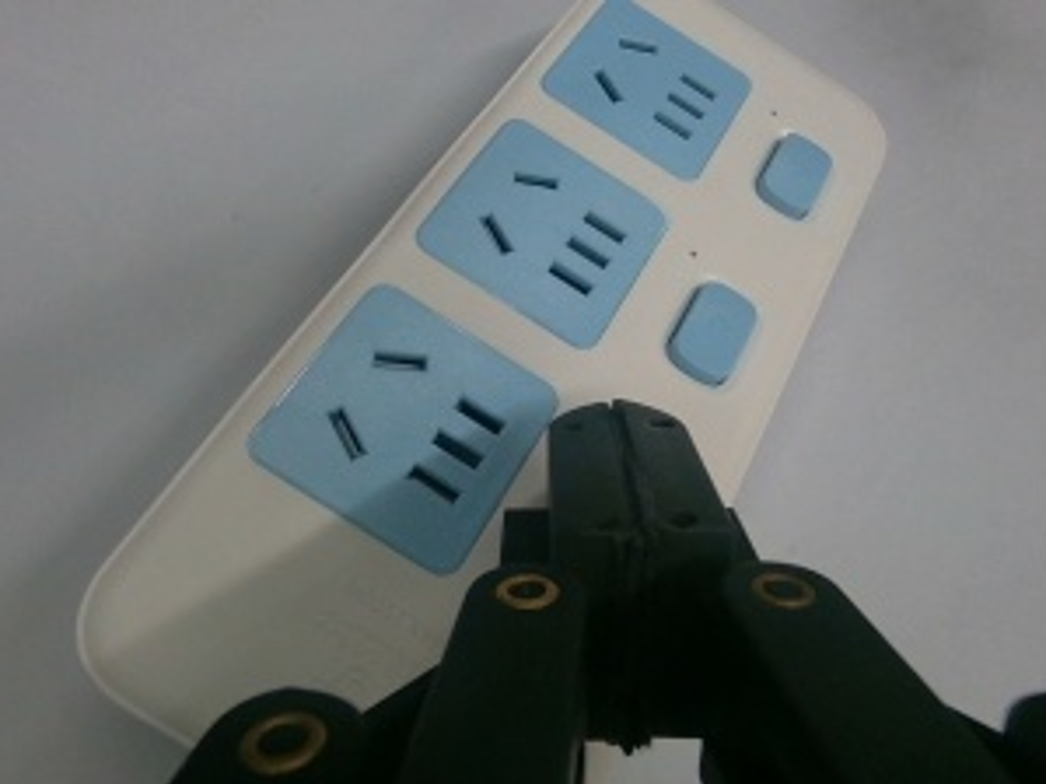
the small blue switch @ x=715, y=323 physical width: 0.5in
